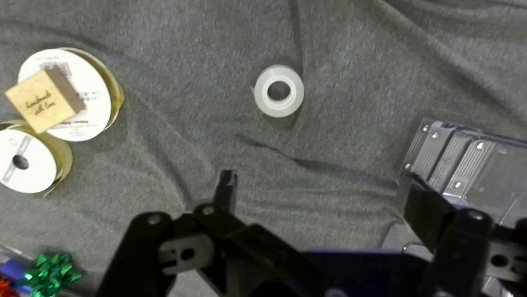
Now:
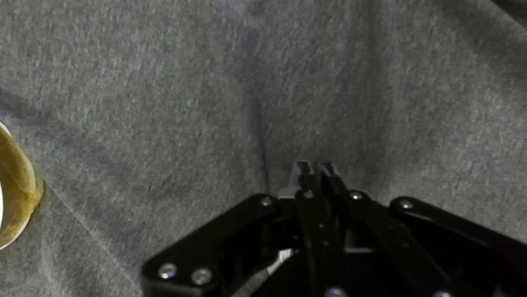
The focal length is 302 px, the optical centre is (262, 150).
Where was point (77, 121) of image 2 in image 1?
[137, 53]
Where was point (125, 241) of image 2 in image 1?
[173, 116]
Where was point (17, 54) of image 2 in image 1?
[99, 17]
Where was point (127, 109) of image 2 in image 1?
[163, 44]
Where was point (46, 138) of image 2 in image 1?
[122, 64]
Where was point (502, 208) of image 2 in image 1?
[367, 82]
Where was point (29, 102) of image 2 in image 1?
[109, 44]
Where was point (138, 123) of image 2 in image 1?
[170, 52]
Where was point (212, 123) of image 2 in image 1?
[210, 48]
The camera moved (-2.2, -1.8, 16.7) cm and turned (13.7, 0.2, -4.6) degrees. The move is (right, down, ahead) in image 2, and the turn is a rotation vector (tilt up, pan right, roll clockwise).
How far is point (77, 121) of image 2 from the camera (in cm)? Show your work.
Match in image 1: (137, 53)
Lens distortion: small
Corrected for the turn = (137, 53) rotated by (-13.7, -0.2, 4.6) degrees = (147, 119)
Shift in x = 147 - 77 = 70 px
Pixels from centre = 147 - 262 = -115 px
Depth = (focal length × move right - pixels from centre × move ahead) / shift = (302 × (-2.2) - (-115) × 16.7) / 70 = (-664.4 - (-1920.5)) / 70 = 1256.1 / 70 = 17.9 cm
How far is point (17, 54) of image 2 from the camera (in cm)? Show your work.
Match in image 1: (99, 17)
Lens distortion: small
Corrected for the turn = (99, 17) rotated by (-13.7, -0.2, 4.6) degrees = (118, 85)
Shift in x = 118 - 17 = 101 px
Pixels from centre = 118 - 262 = -144 px
Depth = (focal length × move right - pixels from centre × move ahead) / shift = (302 × (-2.2) - (-144) × 16.7) / 101 = (-664.4 - (-2404.8)) / 101 = 1740.4 / 101 = 17.2 cm
